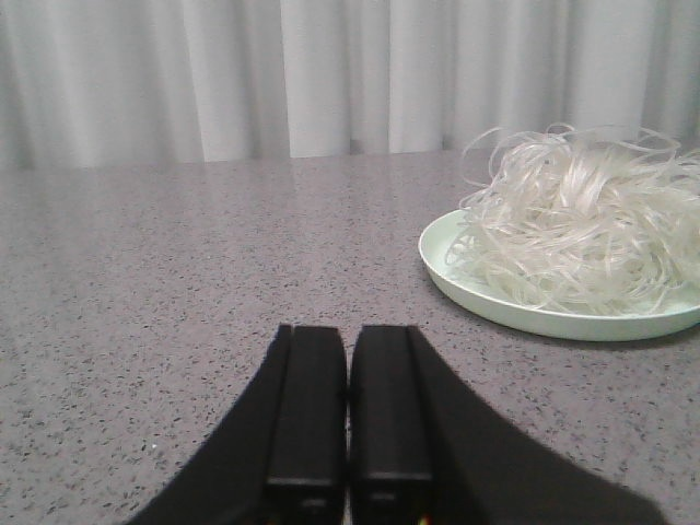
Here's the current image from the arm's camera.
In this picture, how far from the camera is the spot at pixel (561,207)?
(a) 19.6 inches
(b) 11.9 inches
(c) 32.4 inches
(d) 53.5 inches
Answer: b
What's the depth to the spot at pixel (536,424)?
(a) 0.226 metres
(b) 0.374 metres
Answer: a
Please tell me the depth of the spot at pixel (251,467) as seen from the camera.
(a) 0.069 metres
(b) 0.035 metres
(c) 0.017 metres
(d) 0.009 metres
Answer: a
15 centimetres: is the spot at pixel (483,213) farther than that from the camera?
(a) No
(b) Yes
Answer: b
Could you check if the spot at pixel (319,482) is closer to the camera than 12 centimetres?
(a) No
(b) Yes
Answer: b
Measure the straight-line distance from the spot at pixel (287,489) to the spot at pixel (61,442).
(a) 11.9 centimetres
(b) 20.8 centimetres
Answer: b
